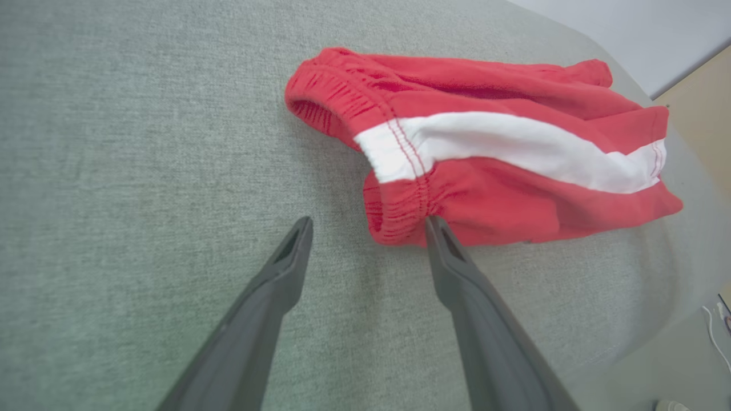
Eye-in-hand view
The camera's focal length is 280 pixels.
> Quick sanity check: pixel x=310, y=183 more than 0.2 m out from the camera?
Nope.
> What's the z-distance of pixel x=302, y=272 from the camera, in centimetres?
9.1 cm.
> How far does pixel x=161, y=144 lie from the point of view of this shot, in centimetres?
11.7 cm.
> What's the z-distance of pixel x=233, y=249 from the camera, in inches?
4.5 in.
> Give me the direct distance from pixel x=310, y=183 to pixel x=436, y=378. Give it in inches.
4.4 in.
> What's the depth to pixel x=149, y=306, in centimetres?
9.9 cm.
